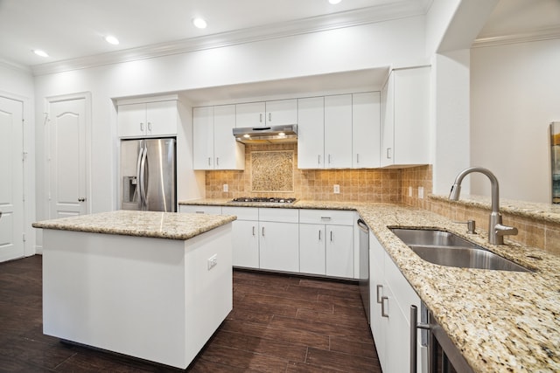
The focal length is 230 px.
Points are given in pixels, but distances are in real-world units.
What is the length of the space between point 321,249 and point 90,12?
12.1ft

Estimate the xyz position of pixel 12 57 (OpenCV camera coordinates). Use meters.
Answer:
(-3.96, -1.92, 3.34)

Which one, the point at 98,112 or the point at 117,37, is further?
the point at 98,112

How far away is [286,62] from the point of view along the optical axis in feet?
8.58

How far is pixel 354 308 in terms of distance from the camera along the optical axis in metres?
2.17

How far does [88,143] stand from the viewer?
3.42 metres

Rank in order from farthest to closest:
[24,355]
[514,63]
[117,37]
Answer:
1. [117,37]
2. [514,63]
3. [24,355]

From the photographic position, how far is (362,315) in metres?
2.06

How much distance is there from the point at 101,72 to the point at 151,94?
966 mm

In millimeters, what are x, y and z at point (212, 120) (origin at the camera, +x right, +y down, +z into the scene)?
(-1003, -984, 3336)

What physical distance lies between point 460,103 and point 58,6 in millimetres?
4150

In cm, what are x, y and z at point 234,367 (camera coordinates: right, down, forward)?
(-30, 121, 151)

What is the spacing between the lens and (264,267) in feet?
9.53

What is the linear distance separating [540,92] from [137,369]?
4387 mm

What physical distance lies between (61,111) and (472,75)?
5.67 meters

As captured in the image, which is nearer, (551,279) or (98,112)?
(551,279)

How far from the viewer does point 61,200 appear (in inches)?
140

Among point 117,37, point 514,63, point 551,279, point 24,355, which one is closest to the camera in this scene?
point 551,279

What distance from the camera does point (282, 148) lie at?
3.44m

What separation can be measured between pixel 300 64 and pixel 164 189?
241 cm

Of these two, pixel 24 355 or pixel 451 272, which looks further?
pixel 24 355

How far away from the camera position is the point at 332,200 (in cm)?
326

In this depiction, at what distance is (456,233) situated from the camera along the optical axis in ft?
4.61
